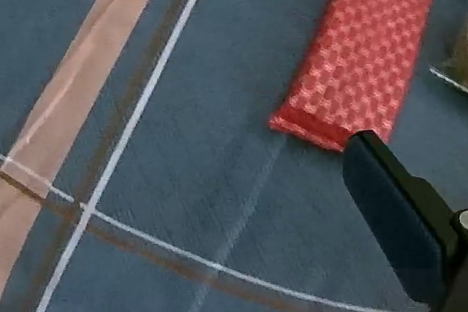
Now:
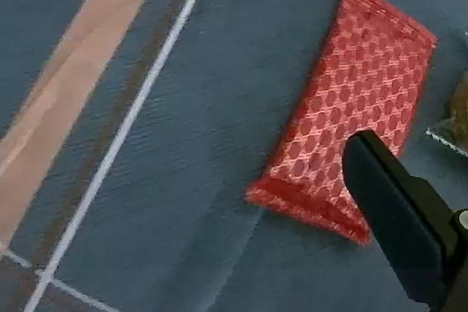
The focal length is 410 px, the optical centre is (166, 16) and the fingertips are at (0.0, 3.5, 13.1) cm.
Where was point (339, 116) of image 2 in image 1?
[348, 53]
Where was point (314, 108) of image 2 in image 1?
[326, 46]
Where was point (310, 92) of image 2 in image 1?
[321, 33]
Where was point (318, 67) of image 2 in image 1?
[328, 11]
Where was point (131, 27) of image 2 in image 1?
out of view
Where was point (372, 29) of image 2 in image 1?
out of view
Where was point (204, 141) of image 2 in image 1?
[229, 77]
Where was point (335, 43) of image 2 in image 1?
out of view
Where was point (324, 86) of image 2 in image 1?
[334, 27]
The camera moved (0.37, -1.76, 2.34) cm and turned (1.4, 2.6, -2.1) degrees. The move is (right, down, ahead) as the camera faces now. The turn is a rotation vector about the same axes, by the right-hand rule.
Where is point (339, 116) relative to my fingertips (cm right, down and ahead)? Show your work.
Match in image 1: (348, 53)
Lens distortion: too large to triangulate
Depth ~ 15.9 cm
Right of the camera ~ 7.3 cm
Down from the camera ~ 4.2 cm
From the fingertips = (right, down, depth) - fingertips = (7.3, 4.2, 15.9) - (0.0, 3.5, 13.1) = (7.3, 0.7, 2.8) cm
Would closing now pinch that exact spot? no
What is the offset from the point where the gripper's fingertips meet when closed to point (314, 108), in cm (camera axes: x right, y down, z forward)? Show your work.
Match in image 1: (326, 46)
Lens distortion: too large to triangulate
Depth ~ 16.0 cm
Right of the camera ~ 6.1 cm
Down from the camera ~ 3.8 cm
From the fingertips = (right, down, depth) - fingertips = (6.1, 3.8, 16.0) - (0.0, 3.5, 13.1) = (6.1, 0.3, 2.9) cm
Would closing now pinch that exact spot? no
